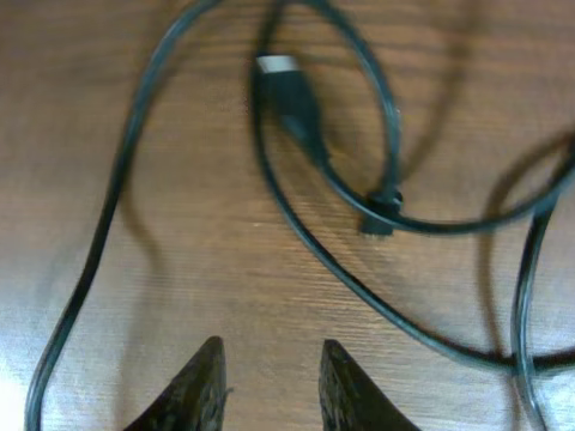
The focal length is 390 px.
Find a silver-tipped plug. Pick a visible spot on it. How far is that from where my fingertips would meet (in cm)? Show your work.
Where the fingertips would meet: pixel (272, 357), depth ≈ 9.5 cm
Silver-tipped plug: pixel (280, 70), depth ≈ 17.6 cm
Forward = object depth - fingertip depth = 17.6 - 9.5 = 8.1 cm
Right of the fingertips ≈ 0.4 cm
Down from the fingertips ≈ -10.0 cm
Straight-line distance = √(forward² + right² + down²) = √(8.1² + 0.4² + (-10.0)²) = 12.9 cm
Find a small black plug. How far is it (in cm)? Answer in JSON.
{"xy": [376, 228], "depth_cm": 17.7}
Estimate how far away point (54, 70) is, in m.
0.189
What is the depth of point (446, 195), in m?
0.175
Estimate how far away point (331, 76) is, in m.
0.178
